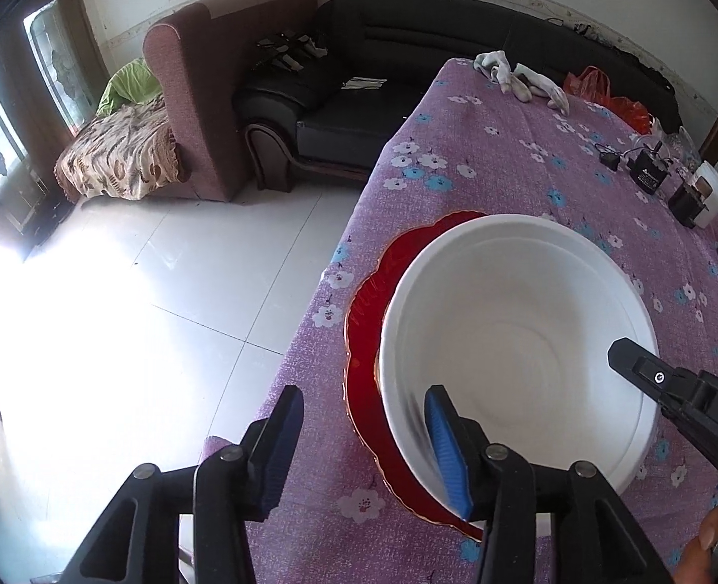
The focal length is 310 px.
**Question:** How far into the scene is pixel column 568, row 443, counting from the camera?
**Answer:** 12.6 cm

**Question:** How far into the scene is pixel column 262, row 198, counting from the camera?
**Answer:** 135.4 cm

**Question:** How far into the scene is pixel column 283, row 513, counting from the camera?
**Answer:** 14.3 cm

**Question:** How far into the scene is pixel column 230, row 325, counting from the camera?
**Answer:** 105.9 cm

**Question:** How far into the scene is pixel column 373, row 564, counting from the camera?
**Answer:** 12.6 cm

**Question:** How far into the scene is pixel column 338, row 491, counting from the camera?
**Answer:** 15.0 cm

